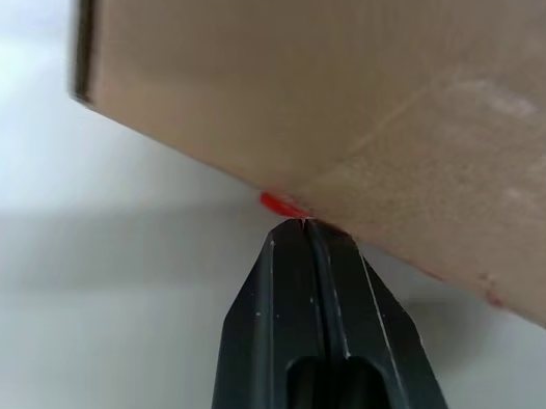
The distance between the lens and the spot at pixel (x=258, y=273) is 69 mm.
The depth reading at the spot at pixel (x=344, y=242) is 70 mm.
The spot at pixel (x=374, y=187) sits 69 mm from the camera.
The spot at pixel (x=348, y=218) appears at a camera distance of 77 mm.
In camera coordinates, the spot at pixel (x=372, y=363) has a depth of 56 mm.
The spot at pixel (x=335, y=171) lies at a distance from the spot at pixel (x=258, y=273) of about 22 mm.
